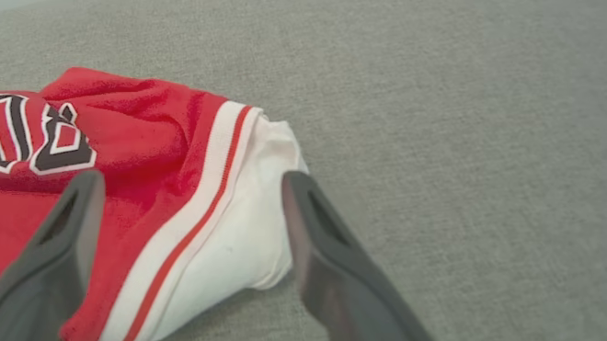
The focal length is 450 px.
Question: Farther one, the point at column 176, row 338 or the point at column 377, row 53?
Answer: The point at column 377, row 53

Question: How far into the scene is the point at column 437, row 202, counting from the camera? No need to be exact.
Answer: 22 cm

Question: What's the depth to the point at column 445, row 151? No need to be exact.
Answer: 25 cm

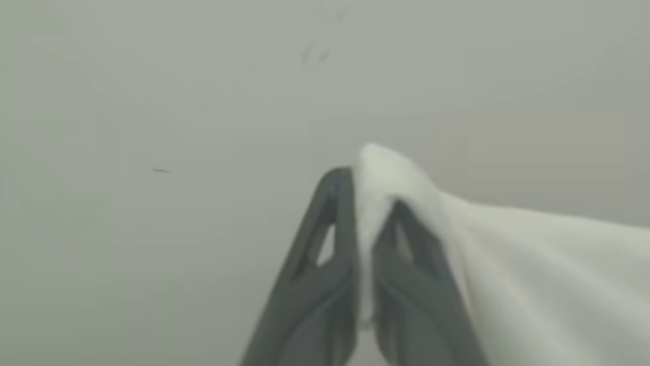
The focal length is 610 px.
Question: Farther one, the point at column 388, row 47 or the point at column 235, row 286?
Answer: The point at column 235, row 286

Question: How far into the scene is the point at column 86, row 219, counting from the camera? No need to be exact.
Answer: 48 cm

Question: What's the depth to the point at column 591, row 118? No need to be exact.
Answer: 45 cm

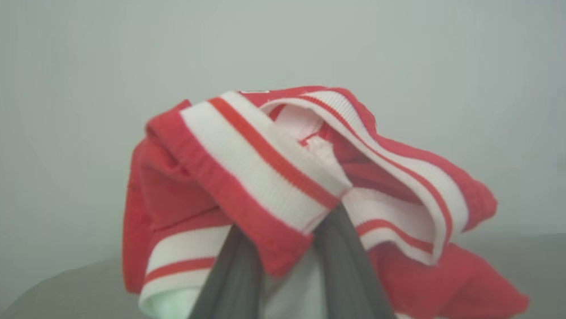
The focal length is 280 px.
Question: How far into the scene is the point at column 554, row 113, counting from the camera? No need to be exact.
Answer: 58 cm

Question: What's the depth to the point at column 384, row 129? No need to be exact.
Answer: 57 cm

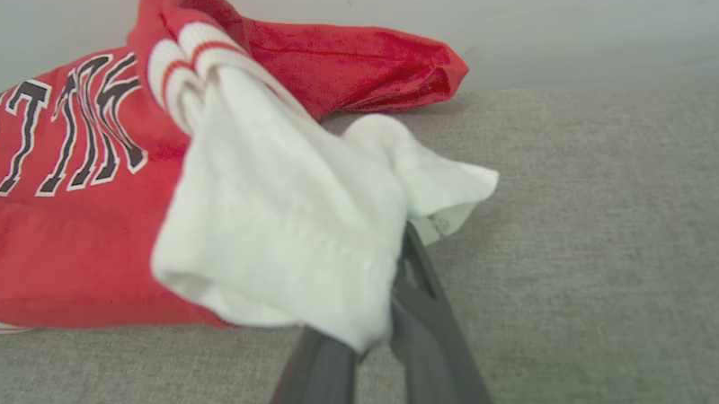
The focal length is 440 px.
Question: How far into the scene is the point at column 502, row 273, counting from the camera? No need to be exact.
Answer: 15 cm

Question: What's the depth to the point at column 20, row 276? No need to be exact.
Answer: 16 cm

